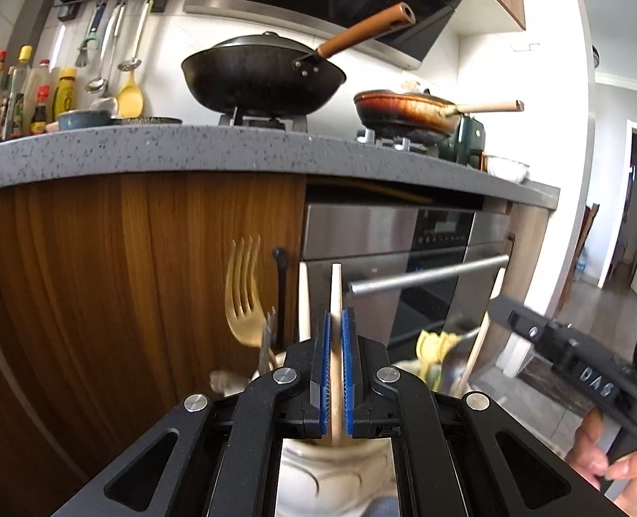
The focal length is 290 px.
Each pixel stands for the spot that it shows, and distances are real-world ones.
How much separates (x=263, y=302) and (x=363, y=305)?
174mm

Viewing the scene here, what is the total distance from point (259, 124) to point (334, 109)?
47.2 centimetres

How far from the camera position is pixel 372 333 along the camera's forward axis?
50.3 cm

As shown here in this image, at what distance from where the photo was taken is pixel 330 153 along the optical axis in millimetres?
308

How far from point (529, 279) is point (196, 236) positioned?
1.151m

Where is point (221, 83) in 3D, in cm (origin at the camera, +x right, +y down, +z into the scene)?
(-17.6, -30.5, 42.1)

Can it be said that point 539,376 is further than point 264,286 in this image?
Yes

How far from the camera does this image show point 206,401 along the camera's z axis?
0.071 metres

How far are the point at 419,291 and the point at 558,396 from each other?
108.2 cm

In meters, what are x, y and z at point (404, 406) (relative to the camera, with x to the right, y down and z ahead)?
(0.022, 0.039, 0.065)

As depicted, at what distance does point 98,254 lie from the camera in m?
0.245

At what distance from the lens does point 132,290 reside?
278 millimetres

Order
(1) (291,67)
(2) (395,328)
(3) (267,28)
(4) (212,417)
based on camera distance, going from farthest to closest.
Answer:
(3) (267,28) → (2) (395,328) → (1) (291,67) → (4) (212,417)

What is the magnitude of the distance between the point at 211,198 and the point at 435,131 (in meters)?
0.617

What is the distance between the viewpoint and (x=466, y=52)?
1006 millimetres

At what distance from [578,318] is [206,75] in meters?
2.548

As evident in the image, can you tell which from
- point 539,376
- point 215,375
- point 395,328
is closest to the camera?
point 215,375

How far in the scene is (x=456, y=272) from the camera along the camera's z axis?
1.618 ft

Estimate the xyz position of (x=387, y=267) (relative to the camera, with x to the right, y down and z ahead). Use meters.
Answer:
(0.113, 0.015, 0.462)

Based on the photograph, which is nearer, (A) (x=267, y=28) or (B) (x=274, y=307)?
(B) (x=274, y=307)

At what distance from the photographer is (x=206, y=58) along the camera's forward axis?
1.261ft

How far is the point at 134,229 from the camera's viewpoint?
0.850ft

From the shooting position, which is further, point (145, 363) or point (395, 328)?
point (395, 328)
